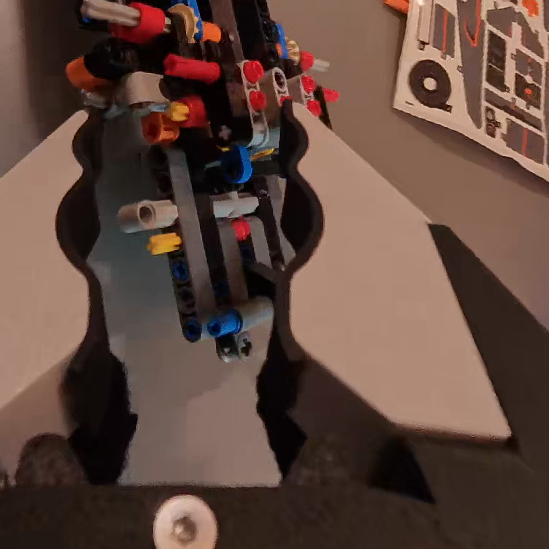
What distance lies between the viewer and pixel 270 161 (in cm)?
15.3

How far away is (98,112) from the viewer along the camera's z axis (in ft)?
0.377

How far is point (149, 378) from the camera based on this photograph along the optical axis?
0.584ft

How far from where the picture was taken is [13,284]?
0.077 meters

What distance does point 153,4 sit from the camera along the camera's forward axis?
13.5cm

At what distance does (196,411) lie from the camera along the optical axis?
0.188 metres

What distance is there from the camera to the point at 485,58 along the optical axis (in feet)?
0.926

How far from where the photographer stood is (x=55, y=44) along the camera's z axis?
15.7 cm
